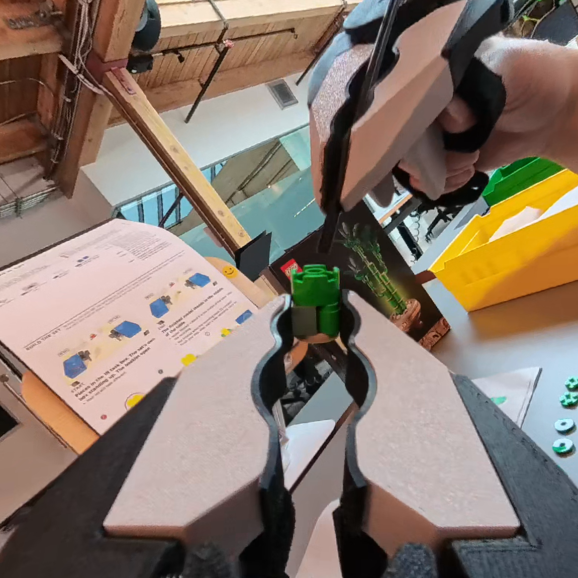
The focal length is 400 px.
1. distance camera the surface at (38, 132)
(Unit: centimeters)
The camera is 436.6 cm from the surface at (38, 132).
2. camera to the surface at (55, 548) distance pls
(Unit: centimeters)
Depth: 6.0 cm.
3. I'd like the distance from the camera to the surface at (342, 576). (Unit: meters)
It's about 0.332 m away.
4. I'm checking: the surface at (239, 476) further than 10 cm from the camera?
No.
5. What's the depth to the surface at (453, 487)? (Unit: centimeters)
6.4 cm from the camera.
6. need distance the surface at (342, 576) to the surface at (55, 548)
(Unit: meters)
0.359 m or so.
